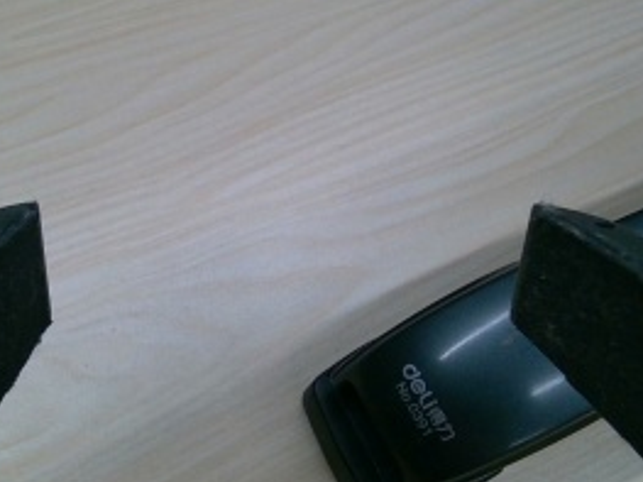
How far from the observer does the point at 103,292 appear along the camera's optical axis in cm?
18.9

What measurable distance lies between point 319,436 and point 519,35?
237 mm

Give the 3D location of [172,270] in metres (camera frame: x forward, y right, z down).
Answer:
(0.198, -0.057, 0.011)

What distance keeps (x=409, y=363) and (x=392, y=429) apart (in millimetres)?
19

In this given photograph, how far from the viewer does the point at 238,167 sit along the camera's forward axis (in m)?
0.226

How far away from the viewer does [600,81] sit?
289 mm

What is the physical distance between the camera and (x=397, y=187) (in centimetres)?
23.5

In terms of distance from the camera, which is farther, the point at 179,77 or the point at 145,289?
the point at 179,77

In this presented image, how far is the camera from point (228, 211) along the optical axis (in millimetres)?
215

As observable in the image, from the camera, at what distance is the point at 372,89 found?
0.261 meters

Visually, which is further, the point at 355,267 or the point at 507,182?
the point at 507,182

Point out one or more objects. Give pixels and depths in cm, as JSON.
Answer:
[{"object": "stapler", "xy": [460, 395], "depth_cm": 15.7}]

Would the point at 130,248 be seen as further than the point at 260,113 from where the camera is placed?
No

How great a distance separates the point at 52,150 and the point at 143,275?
7.4cm

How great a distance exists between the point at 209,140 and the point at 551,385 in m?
0.158

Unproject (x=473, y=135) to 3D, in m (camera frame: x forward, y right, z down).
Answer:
(0.257, 0.069, -0.049)

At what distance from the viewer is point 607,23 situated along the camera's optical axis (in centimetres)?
31.3

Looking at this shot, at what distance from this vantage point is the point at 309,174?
230 millimetres
